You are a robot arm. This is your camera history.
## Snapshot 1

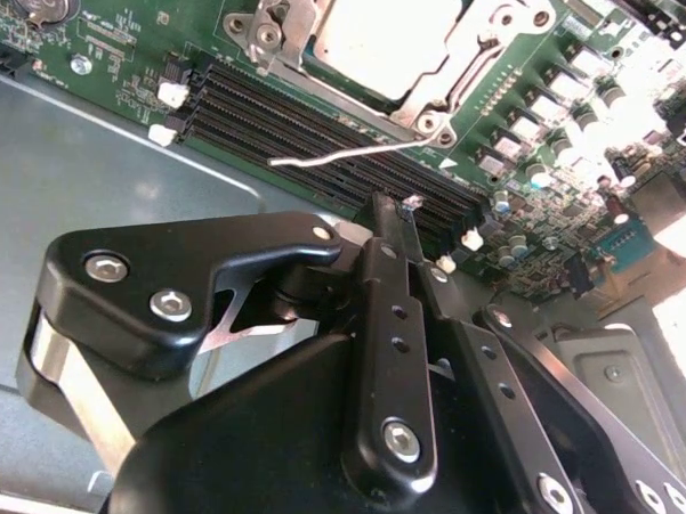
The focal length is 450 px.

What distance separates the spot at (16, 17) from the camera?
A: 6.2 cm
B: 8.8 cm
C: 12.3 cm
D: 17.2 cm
D: 17.2 cm

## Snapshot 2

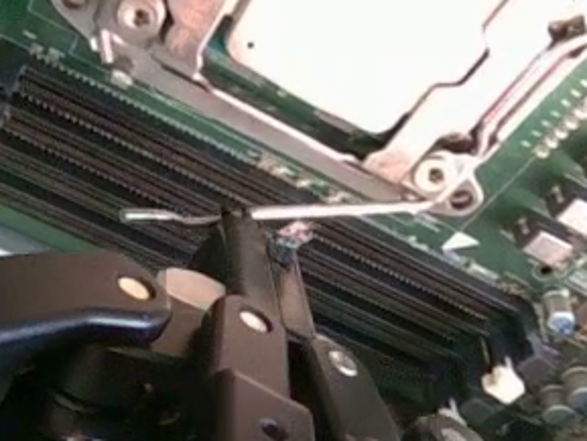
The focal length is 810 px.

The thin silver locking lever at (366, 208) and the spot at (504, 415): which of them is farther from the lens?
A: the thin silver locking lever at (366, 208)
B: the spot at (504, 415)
B: the spot at (504, 415)

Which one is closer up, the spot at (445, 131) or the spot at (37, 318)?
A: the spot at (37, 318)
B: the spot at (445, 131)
A: the spot at (37, 318)

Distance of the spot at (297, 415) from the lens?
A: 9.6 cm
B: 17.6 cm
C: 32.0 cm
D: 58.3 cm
A: 9.6 cm

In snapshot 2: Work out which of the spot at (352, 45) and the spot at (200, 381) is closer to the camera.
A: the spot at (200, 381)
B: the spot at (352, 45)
A: the spot at (200, 381)

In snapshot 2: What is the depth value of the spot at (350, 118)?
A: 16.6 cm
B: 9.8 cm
A: 16.6 cm

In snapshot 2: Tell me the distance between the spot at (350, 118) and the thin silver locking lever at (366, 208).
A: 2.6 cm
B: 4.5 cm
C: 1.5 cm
A: 2.6 cm

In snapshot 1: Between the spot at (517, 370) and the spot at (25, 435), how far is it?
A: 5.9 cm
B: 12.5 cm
B: 12.5 cm

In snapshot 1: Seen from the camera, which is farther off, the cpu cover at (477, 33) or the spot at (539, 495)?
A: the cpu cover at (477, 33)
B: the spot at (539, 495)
A: the cpu cover at (477, 33)

